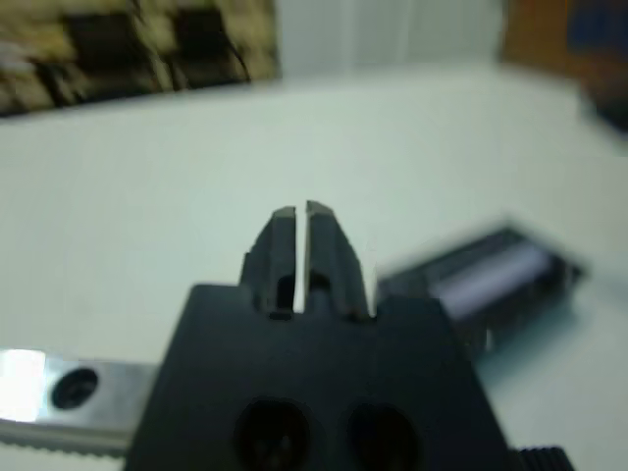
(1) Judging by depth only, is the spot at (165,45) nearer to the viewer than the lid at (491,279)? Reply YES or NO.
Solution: NO
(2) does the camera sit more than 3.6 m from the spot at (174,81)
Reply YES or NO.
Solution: NO
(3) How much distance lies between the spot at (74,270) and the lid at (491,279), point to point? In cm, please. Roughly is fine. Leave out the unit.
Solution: 26
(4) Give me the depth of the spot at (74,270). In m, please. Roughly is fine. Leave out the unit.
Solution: 0.19
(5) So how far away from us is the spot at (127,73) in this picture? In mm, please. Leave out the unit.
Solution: 1930
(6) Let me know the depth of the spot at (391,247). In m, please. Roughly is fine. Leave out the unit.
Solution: 0.22
